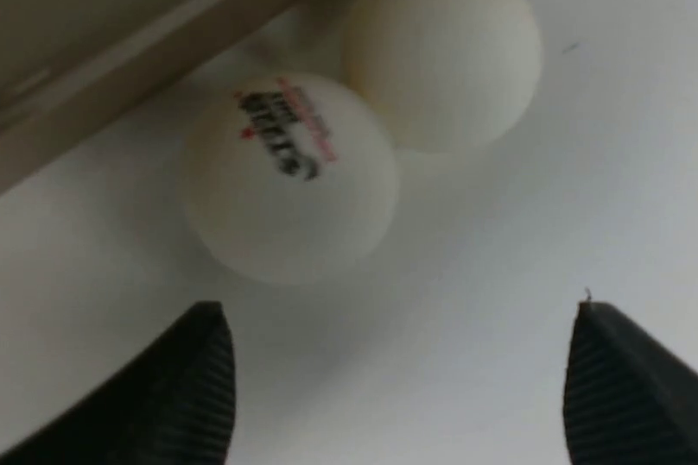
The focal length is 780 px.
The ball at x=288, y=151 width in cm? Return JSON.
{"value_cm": 3.9}
